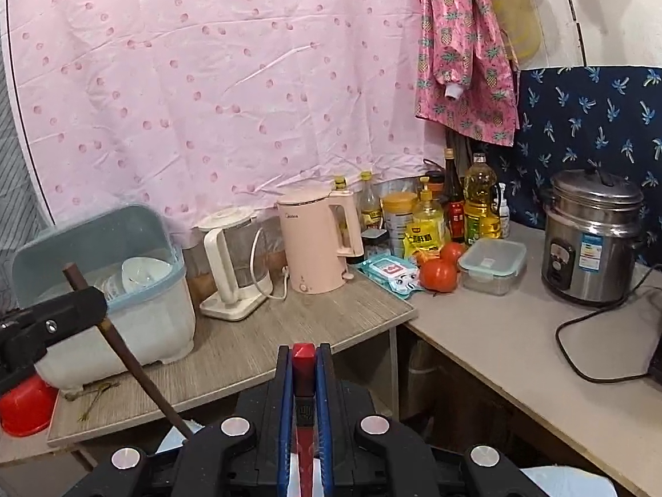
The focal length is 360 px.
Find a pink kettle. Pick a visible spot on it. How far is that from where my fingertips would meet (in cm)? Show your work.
Where the fingertips would meet: pixel (309, 368), depth ≈ 12.9 cm
Pink kettle: pixel (314, 248), depth ≈ 81.3 cm
Ahead = object depth - fingertip depth = 81.3 - 12.9 = 68.4 cm
Right of the fingertips ≈ 1.8 cm
Down from the fingertips ≈ -8.7 cm
Total distance = √(ahead² + right² + down²) = √(68.4² + 1.8² + (-8.7)²) = 69.0 cm
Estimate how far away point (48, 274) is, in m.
0.678
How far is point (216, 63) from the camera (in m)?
0.737
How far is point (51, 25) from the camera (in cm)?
52.4
